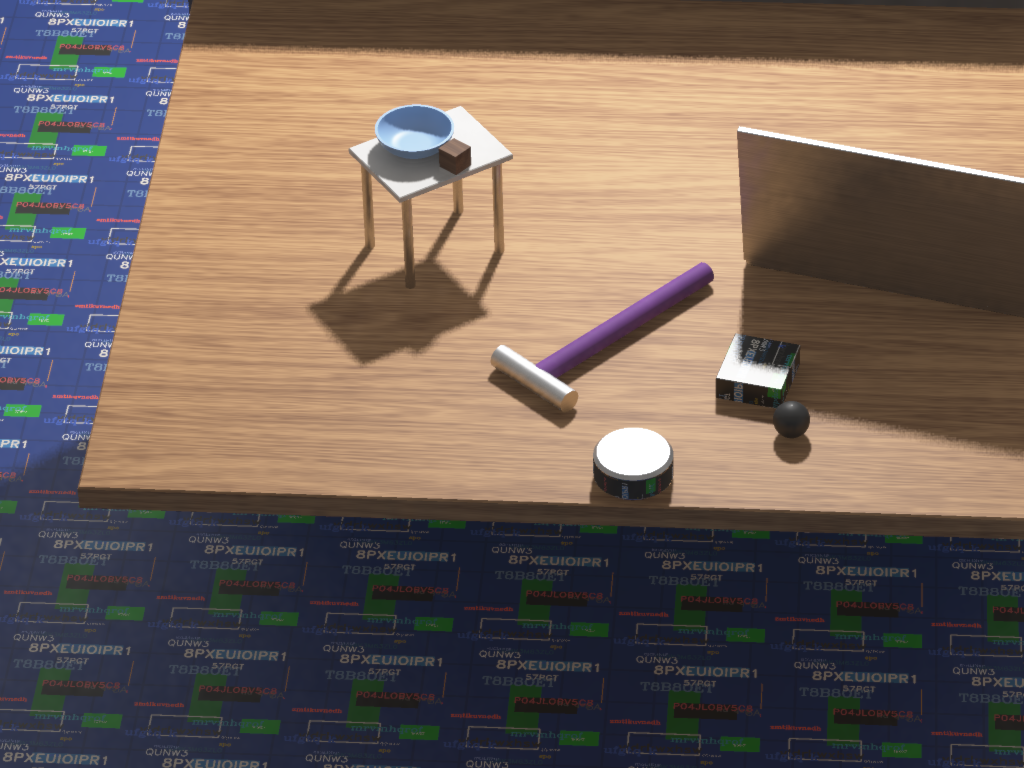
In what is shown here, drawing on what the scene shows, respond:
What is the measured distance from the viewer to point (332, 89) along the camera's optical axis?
513.8 centimetres

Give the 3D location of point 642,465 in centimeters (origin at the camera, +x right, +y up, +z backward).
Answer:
(13.7, -8.6, -453.8)

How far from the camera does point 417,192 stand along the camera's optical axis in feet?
15.59

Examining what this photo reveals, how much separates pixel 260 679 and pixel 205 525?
11.73 inches

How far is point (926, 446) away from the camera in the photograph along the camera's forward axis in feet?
15.11

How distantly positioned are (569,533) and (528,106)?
2.051 ft

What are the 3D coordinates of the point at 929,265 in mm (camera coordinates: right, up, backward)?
(460, 130, -4758)

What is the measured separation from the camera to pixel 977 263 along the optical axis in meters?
4.73

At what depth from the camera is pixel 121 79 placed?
624.1cm

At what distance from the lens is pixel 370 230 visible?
4880mm

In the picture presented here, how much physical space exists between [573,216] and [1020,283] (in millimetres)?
533

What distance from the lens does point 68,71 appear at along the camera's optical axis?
20.536ft

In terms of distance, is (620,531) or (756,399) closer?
(756,399)

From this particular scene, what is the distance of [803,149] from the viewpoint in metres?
4.69

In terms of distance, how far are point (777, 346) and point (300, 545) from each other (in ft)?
3.16

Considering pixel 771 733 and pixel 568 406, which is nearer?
pixel 568 406
